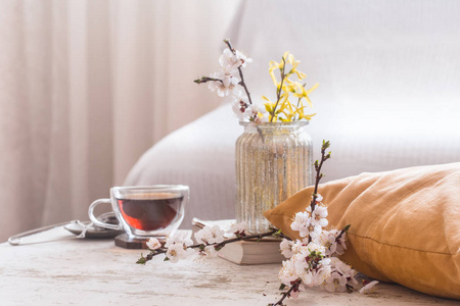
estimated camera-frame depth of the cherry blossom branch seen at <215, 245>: 100.9 cm.
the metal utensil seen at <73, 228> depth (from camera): 129.3 cm.
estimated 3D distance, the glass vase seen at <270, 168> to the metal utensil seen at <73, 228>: 34.2 cm.
